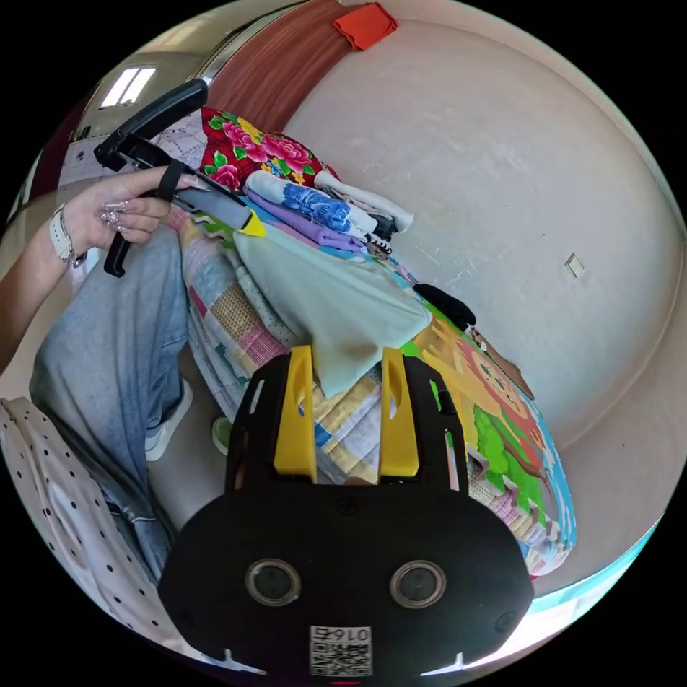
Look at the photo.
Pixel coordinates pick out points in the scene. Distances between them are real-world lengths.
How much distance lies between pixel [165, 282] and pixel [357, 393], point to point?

roughly 44.5 centimetres

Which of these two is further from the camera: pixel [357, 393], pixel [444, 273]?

pixel [444, 273]

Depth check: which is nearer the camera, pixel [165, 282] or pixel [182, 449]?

pixel [165, 282]

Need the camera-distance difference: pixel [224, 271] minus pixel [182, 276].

roughly -5.2 centimetres

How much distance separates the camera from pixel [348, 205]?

roughly 58.6 centimetres

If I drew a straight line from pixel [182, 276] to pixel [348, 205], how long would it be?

roughly 53.7 centimetres

